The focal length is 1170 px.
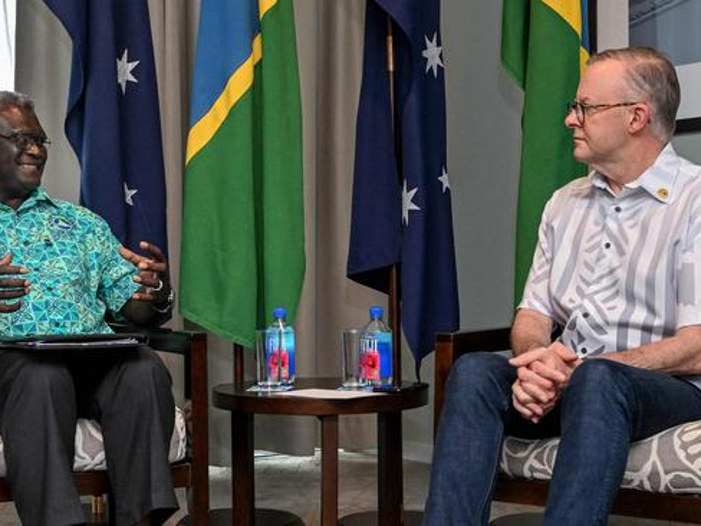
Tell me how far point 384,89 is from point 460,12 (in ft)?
3.11

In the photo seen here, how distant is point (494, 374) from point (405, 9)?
54.0 inches

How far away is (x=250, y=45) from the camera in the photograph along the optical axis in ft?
11.1

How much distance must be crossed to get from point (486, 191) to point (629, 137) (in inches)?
66.1

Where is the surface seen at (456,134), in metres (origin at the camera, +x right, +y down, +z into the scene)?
(0.38, -0.47, 4.26)

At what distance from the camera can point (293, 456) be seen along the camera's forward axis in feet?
13.7

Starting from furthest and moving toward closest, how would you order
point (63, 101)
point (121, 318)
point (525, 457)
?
1. point (63, 101)
2. point (121, 318)
3. point (525, 457)

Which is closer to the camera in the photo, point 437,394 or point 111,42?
point 437,394

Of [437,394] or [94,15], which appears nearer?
[437,394]

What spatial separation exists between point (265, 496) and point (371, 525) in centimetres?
61

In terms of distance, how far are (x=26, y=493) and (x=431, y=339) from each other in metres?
1.47

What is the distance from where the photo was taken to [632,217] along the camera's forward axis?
2473 millimetres

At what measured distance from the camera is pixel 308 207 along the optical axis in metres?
4.11

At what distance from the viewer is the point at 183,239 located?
335cm

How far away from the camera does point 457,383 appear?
7.35 ft

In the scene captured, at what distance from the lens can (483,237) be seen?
13.7 ft

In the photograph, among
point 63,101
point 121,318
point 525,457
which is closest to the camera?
point 525,457

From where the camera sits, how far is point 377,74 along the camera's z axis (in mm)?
3425

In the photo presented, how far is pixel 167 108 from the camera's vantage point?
151 inches

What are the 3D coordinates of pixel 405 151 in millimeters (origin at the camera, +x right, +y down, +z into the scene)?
(161, -324, 3405)

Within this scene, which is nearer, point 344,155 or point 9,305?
point 9,305

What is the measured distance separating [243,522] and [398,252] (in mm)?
916

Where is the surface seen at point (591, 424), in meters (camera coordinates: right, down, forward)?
(0.41, 0.28, 2.03)
